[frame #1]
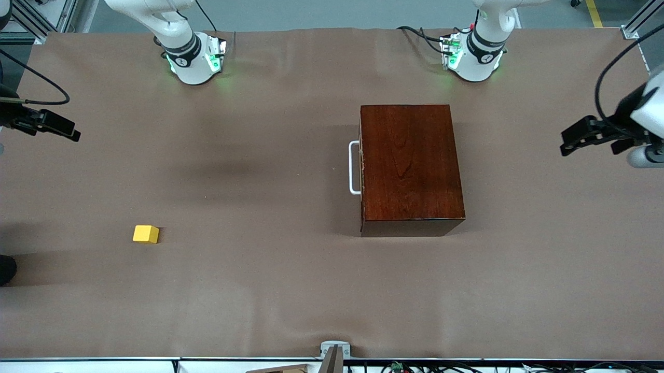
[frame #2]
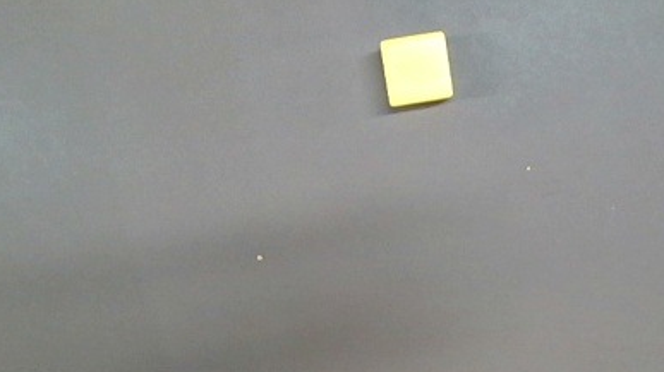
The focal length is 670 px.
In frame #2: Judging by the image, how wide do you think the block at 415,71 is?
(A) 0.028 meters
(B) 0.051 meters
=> B
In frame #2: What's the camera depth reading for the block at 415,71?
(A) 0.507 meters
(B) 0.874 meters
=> A
